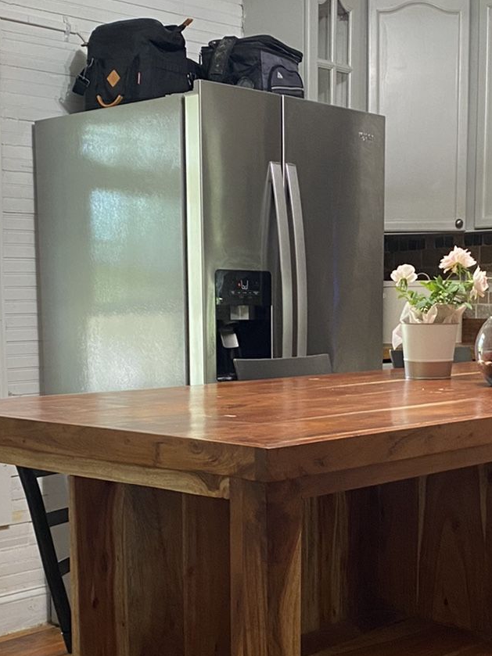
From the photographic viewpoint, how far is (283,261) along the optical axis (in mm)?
3778

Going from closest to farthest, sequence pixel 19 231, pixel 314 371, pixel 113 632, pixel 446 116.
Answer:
pixel 113 632 < pixel 314 371 < pixel 19 231 < pixel 446 116

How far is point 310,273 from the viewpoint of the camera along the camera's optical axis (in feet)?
13.0

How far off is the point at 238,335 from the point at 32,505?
1684 mm

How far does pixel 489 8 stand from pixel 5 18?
6.49 ft

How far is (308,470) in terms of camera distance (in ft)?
4.03

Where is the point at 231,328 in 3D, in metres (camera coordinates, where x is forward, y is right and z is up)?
(3.73, -0.05, -0.01)

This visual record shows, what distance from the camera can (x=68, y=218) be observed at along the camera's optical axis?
13.1 feet

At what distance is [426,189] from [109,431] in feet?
11.9

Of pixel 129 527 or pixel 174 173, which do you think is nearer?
pixel 129 527

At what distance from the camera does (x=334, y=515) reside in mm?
1948

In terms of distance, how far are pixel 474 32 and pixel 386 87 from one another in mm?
422

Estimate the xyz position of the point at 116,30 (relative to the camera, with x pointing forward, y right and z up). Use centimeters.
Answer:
(398, -44, 100)

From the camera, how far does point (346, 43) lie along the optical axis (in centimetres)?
485

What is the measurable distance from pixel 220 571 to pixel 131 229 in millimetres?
2194

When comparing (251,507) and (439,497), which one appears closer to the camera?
(251,507)

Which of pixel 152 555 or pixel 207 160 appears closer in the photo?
pixel 152 555

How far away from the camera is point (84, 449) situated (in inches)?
55.9

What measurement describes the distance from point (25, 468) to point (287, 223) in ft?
6.60

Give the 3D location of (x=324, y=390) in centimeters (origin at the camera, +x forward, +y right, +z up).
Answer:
(208, 15, -12)

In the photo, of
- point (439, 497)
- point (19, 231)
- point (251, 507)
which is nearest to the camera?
point (251, 507)

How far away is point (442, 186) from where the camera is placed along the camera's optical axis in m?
4.80

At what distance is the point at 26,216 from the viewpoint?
13.4 ft
